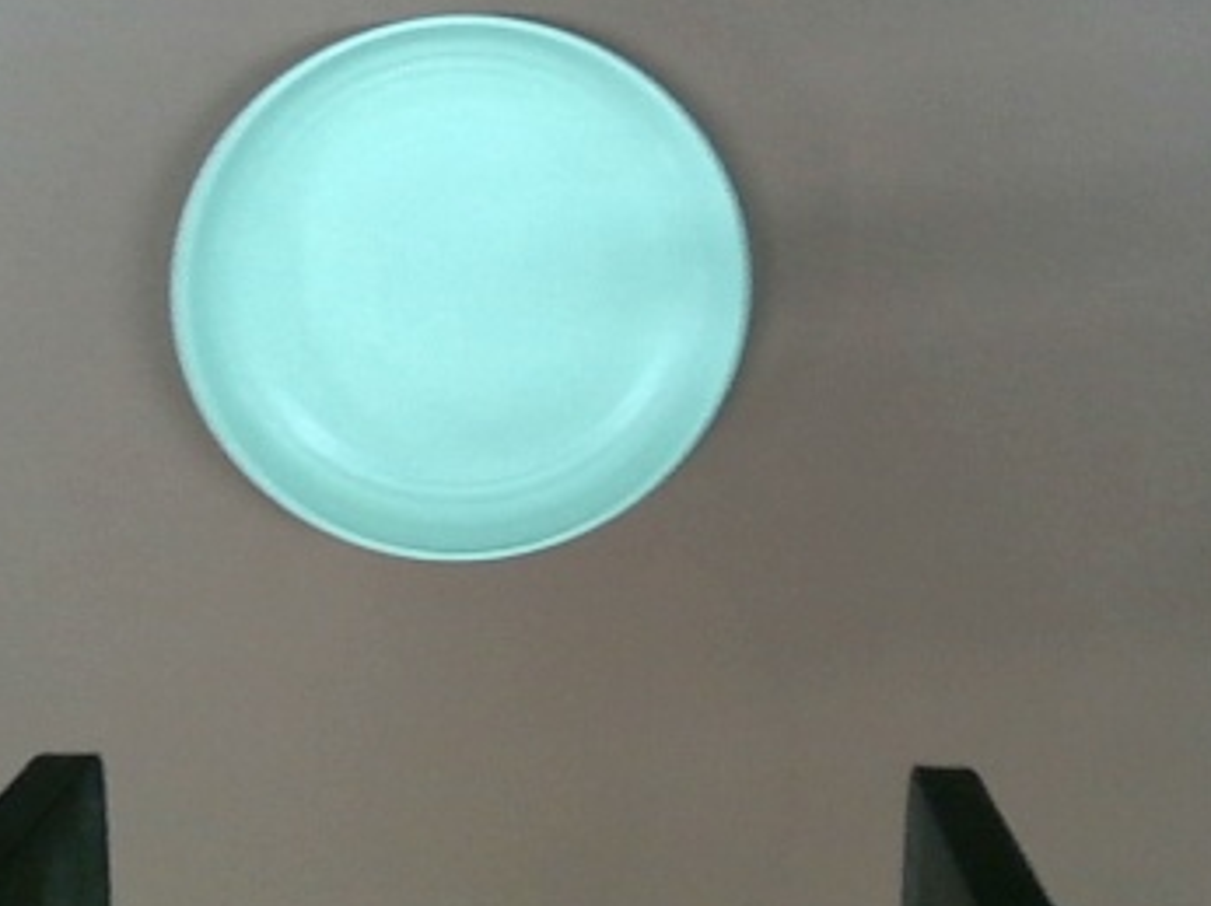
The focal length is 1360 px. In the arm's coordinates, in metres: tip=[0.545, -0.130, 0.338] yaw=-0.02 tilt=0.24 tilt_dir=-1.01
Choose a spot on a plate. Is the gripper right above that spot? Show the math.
Plate: pixel (463, 246)
Where the gripper would land: (439, 233)
Offset right in the image ≈ 0.009 m
Offset up in the image ≈ -0.005 m
Image right, in the arm's axes = (cos(yaw), sin(yaw)) = (cos(-0.02), sin(-0.02)) = (1.000, -0.020)
Image up, in the arm's axes = (-sin(yaw), cos(yaw)) = (0.020, 1.000)
Move = offset right × image right + offset up × image up = 0.009 × (1.000, -0.020) + (-0.005) × (0.020, 1.000) = (0.009, -0.005) m
Target = tip + move = (0.545, -0.130) + (0.009, -0.005) = (0.554, -0.135) m
Distance to move = √(0.009² + (-0.005)²) = 0.010 m
Lined up (within 0.02 m)? 0.010 < 0.02, so yes
